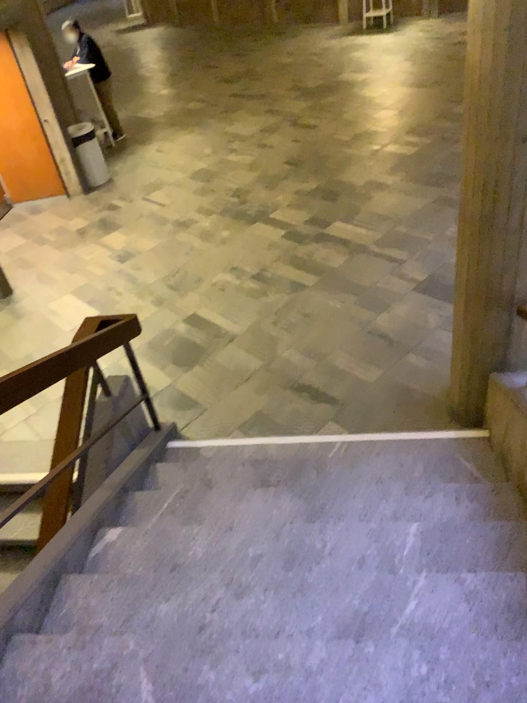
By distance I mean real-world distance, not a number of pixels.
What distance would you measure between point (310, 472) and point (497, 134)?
1.87 meters

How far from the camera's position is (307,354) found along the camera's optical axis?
4.43 meters

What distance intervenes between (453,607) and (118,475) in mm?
1854

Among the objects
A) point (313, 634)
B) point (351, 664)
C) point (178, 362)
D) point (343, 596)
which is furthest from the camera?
point (178, 362)

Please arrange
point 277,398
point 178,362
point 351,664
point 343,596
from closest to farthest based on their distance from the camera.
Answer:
point 351,664, point 343,596, point 277,398, point 178,362

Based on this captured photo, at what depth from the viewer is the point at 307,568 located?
2.27 metres

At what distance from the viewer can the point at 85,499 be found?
2.91m

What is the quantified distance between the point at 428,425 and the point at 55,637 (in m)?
2.44

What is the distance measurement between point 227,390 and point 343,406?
2.81 feet

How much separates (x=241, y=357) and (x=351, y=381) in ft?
2.97

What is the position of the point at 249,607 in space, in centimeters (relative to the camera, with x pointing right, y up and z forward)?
(-4, -94, 208)

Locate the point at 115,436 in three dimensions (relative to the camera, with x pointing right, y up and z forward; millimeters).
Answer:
(-896, -564, 3557)

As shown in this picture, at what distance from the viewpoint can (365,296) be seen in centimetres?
493

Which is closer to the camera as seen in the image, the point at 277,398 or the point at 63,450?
the point at 63,450

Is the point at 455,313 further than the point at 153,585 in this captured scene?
Yes

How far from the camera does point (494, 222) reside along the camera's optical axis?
2.69 m

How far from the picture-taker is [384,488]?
2.89m

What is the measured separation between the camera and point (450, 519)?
2557mm

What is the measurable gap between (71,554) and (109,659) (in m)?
0.67

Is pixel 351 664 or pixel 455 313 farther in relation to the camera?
pixel 455 313

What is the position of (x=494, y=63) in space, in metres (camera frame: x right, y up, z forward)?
(0.92, 1.12, 2.32)

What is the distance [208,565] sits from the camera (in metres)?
2.37

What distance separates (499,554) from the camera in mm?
2287
